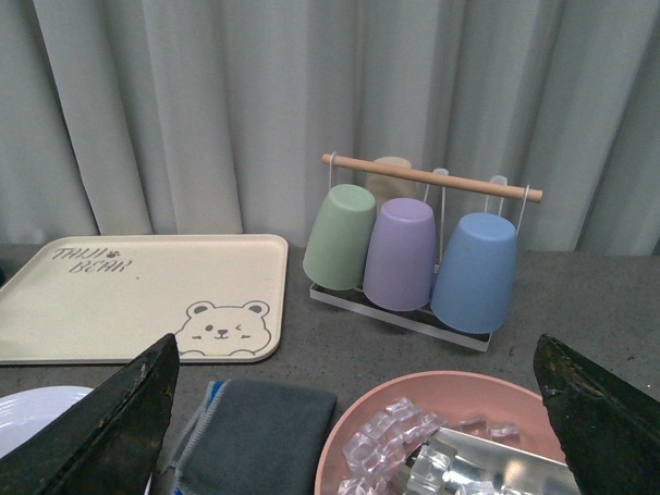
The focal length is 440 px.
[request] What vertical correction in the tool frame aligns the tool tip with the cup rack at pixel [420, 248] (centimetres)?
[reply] 14.7 down
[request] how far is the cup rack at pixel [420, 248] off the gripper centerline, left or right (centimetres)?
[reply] 9.9 right
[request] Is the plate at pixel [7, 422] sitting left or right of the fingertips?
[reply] left
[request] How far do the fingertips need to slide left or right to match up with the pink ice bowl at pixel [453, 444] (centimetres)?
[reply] 8.8 right
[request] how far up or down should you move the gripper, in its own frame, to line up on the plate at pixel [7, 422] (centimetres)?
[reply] 27.3 down
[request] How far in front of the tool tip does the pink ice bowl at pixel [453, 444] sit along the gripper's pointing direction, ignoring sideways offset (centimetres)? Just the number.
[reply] 11.2
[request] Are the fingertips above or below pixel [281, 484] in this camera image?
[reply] above
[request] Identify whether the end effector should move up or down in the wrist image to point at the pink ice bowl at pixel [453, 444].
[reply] down
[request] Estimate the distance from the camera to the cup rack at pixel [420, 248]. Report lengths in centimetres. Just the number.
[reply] 43.2
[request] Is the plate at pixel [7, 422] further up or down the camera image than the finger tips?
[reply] down
